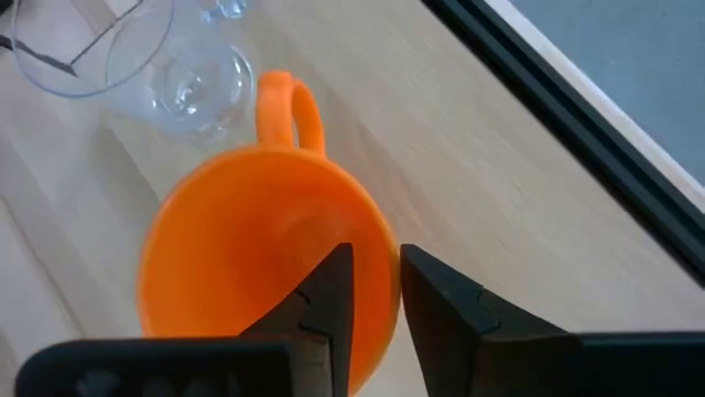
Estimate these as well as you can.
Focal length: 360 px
**After rotating the image 180 degrees, would the bright orange mug be shown higher than the handle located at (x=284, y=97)?
(A) no (B) yes**
B

**With pixel rows counted downward from the top edge, which has the larger row number, the handle or the bright orange mug?
(A) the handle (B) the bright orange mug**
B

